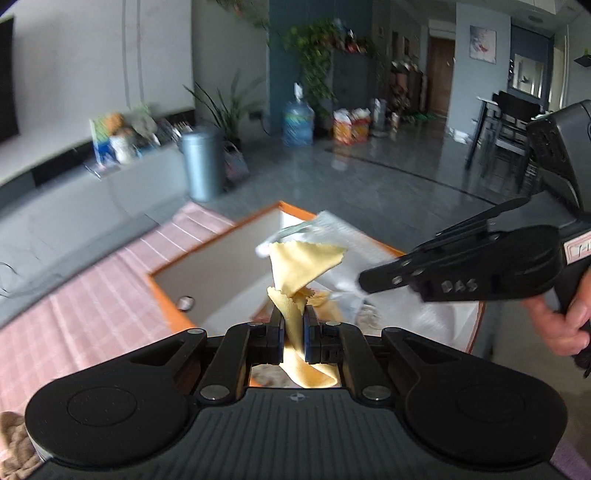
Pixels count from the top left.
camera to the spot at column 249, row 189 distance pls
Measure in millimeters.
The spot at column 249, row 189 is at a depth of 1630mm.

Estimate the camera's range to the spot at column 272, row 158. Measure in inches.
The spot at column 272, row 158 sits 81.7in from the camera.

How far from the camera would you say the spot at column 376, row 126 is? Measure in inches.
The range from the camera to the spot at column 376, row 126 is 123.0in.

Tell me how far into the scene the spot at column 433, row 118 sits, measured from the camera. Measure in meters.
Measured from the camera, the spot at column 433, row 118 is 4.716m away.

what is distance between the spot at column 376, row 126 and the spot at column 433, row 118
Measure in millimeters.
From the spot at column 376, row 126 to the spot at column 433, row 118 it is 2661mm.

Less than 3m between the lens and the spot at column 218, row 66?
Yes.

